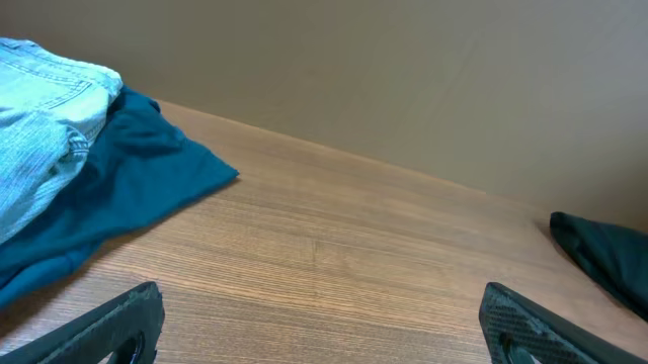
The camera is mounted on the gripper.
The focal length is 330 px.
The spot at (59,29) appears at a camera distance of 512 mm.
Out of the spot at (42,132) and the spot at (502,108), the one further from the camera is the spot at (502,108).
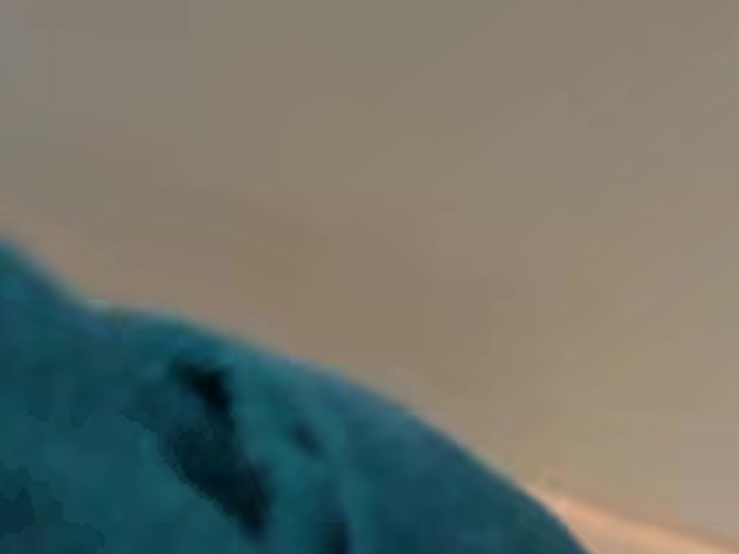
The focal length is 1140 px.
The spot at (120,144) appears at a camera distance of 596 mm.
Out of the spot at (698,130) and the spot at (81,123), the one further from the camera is the spot at (81,123).
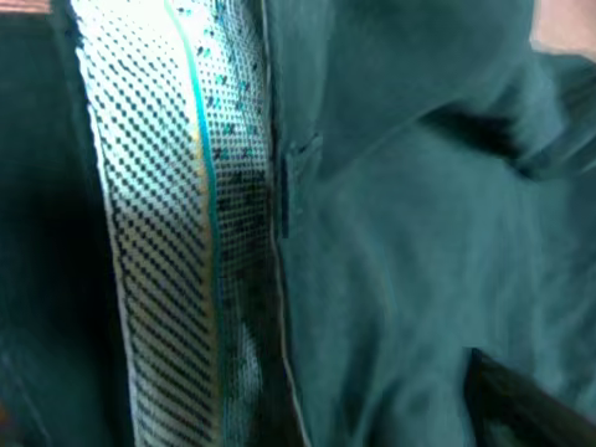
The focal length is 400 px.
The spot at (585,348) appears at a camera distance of 244 mm.
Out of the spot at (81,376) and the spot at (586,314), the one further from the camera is the spot at (586,314).
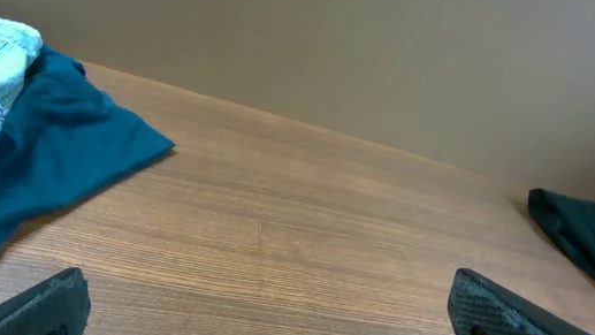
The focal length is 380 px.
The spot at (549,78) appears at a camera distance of 646 mm.
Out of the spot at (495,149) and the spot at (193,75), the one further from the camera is the spot at (495,149).
